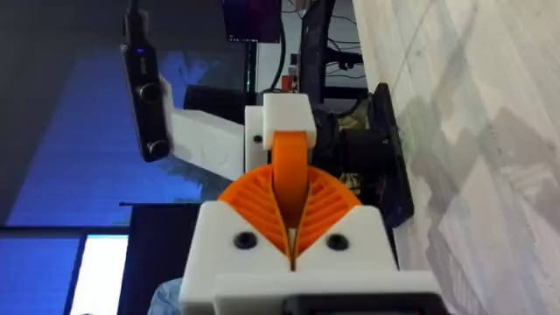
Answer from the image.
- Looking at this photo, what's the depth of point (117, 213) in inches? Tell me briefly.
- The range from the camera to point (117, 213) is 97.4 inches.
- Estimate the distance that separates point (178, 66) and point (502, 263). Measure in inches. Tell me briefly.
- The real-world distance between point (178, 66) and point (502, 263) is approximately 102.3 inches.
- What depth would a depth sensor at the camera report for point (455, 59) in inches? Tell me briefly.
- From the lens, point (455, 59) is about 12.0 inches away.
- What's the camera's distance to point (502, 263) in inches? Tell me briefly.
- Seen from the camera, point (502, 263) lies at a depth of 9.5 inches.
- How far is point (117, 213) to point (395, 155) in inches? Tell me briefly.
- As the crow flies, point (117, 213) to point (395, 155) is 100.6 inches.
